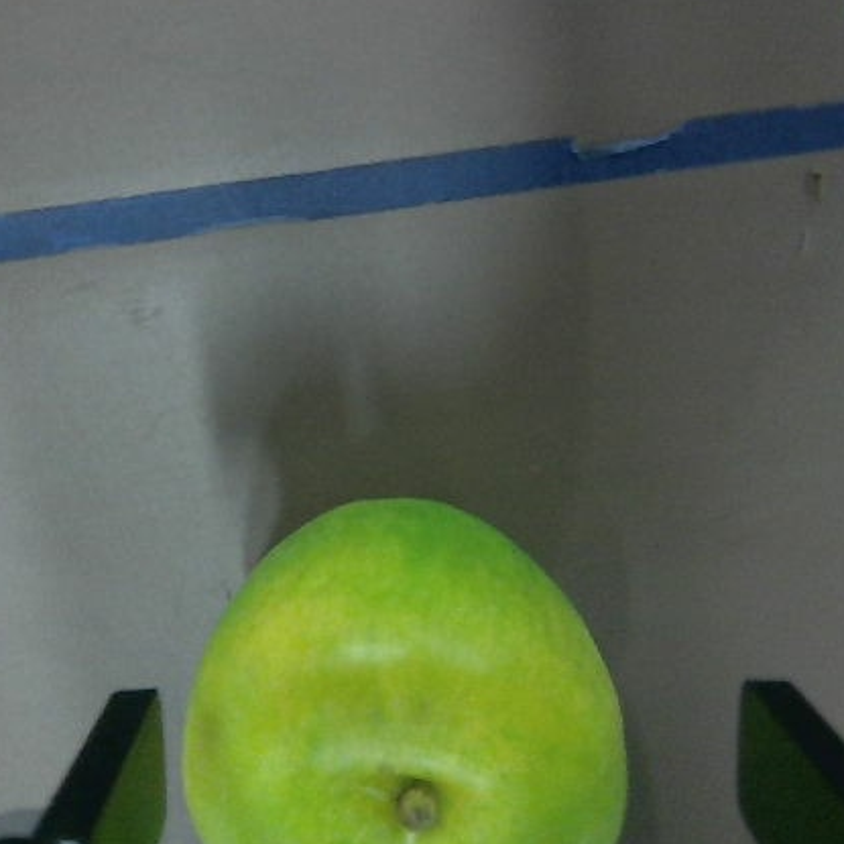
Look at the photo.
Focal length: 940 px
Give the vertical distance between the gripper's pointing direction and the apple seen at (405, 690) in the hand-mounted camera view. (Unit: m) -> up 0.01
What's the z-distance of the apple seen at (405, 690) from the camera? (Unit: m) Leave out the unit. -> 0.14
